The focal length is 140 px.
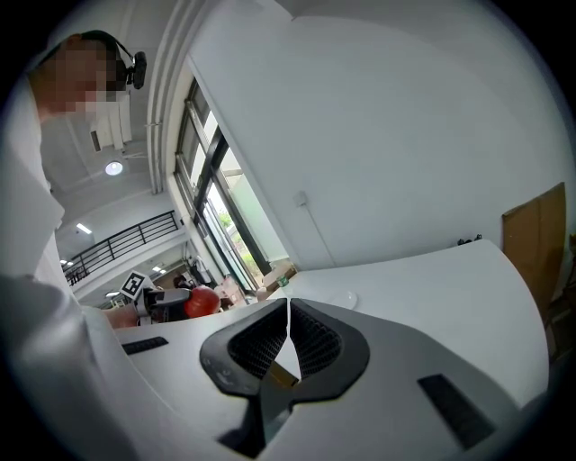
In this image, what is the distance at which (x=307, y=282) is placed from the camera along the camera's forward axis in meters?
0.812

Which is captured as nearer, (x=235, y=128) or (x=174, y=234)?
(x=235, y=128)

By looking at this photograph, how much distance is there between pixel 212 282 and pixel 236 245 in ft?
5.245

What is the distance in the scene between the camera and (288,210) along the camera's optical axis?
98.9 cm

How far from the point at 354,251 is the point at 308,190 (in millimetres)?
476

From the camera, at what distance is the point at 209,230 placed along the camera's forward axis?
2.869 metres

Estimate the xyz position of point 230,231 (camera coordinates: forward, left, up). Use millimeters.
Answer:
(2381, 1056, -44)

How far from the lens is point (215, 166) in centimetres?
186.2

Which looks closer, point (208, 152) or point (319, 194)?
point (319, 194)

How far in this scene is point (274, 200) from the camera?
3.407ft

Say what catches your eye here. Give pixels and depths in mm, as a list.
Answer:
- apple [204,302]: 230 mm
- small white plate [342,298]: 499 mm

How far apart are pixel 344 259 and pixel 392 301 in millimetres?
509

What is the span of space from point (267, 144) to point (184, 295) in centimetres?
100.6

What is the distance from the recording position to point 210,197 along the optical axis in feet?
8.075

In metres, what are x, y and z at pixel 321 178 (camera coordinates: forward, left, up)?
(0.754, -0.193, 0.295)

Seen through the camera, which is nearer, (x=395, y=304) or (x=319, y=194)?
(x=395, y=304)

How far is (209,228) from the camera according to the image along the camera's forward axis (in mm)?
2883

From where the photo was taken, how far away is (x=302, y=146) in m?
0.745
